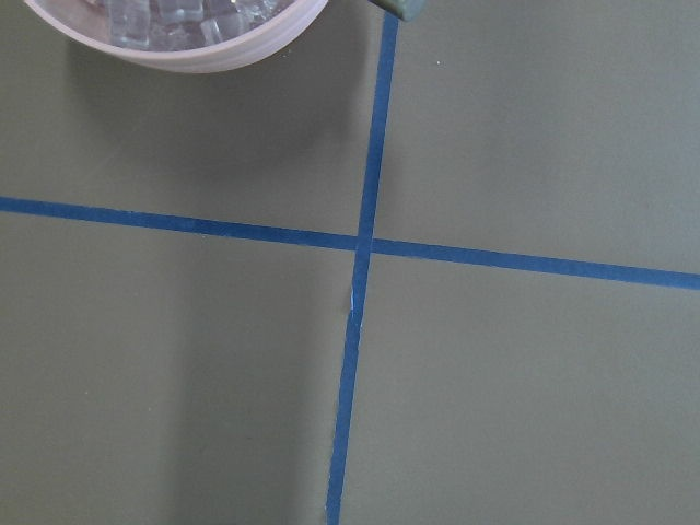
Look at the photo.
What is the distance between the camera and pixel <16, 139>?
34.9 centimeters.

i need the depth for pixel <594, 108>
33.2 centimeters.

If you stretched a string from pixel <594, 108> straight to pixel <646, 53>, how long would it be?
5.0 centimeters.

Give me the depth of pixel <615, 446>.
33.5 centimeters.

